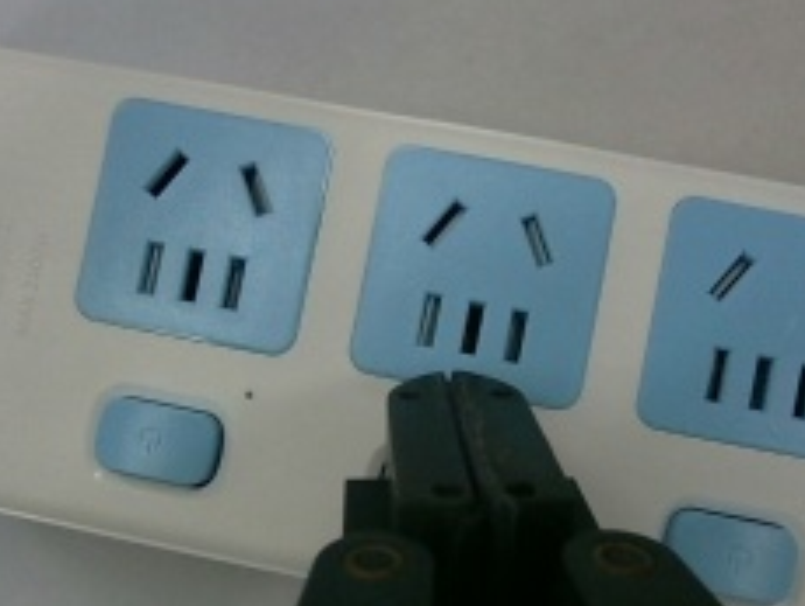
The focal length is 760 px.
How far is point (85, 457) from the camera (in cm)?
11.6
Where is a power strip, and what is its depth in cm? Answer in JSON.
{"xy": [190, 253], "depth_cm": 11.6}
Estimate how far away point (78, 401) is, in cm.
11.6
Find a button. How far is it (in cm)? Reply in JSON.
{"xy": [159, 439], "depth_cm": 11.4}
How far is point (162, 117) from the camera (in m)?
0.116
